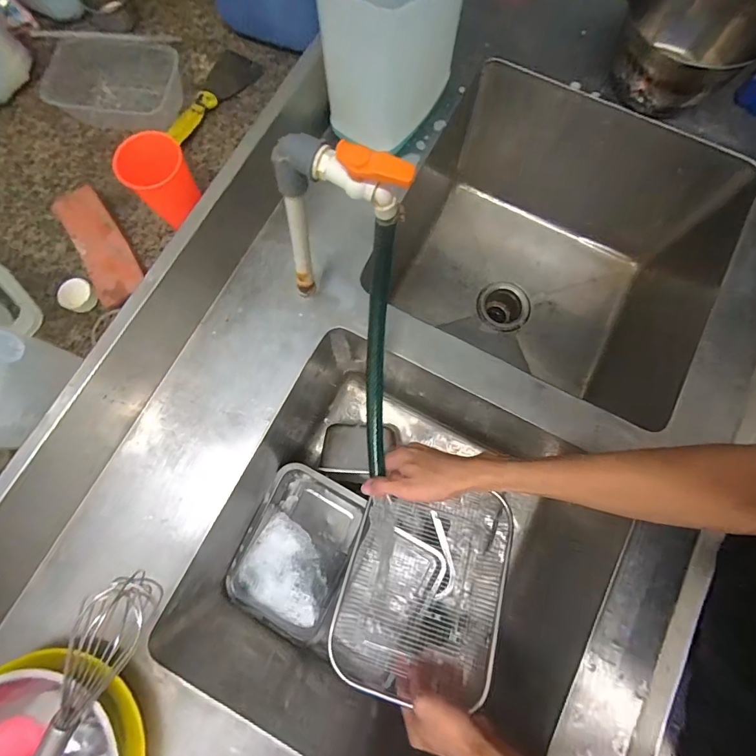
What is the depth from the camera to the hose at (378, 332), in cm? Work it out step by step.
Edge pixels: (384, 221), (373, 477)
Real size across the line of sight ≈ 29.0 cm
Apparent size = √((384 − 373)² + (477 − 221)²) = 256 px
Focal length ≈ 410 px
Distance from the camera = focal length × real size / apparent size = 410 × 29.0 / 256 = 46.4 cm
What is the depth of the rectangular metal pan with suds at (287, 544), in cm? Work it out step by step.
Edge pixels: (337, 482), (265, 625)
Real size across the line of sight ≈ 26.8 cm
Apparent size = √((337 − 265)² + (625 − 482)²) = 160 px
Distance from the camera = focal length × real size / apparent size = 410 × 26.8 / 160 = 68.7 cm
